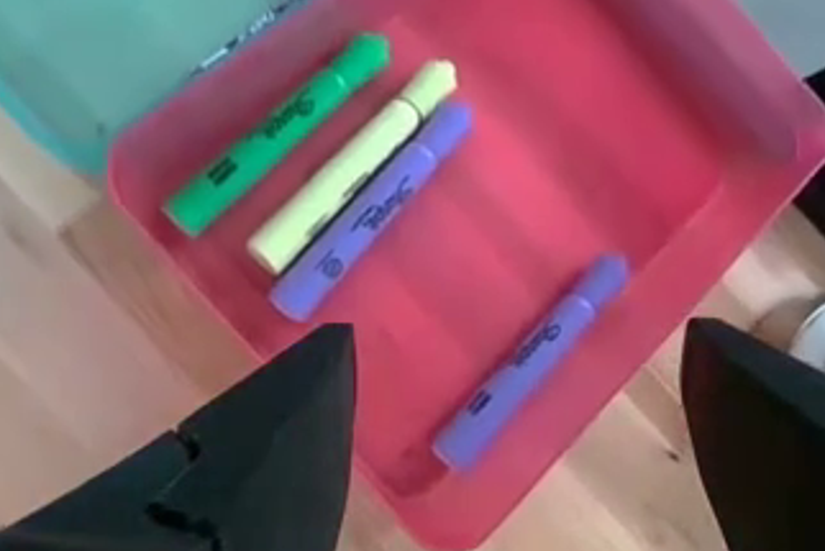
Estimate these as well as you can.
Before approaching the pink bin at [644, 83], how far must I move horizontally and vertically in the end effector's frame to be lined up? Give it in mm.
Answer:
Right 87 mm, then down 29 mm
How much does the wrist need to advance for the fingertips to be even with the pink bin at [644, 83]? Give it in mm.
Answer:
318 mm
